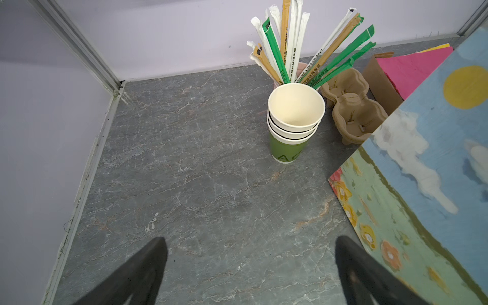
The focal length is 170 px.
1. How far is the green straw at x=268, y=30 from the closed-fingertip point along each camera axis (x right, y down, z forward)? Report x, y, z in m, measured from the fingertips.
0.030, -0.206, 0.142
2. where's the cup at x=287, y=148 relative to the fingertips? xyz in m, axes x right, y down, z forward
0.073, -0.054, 0.216
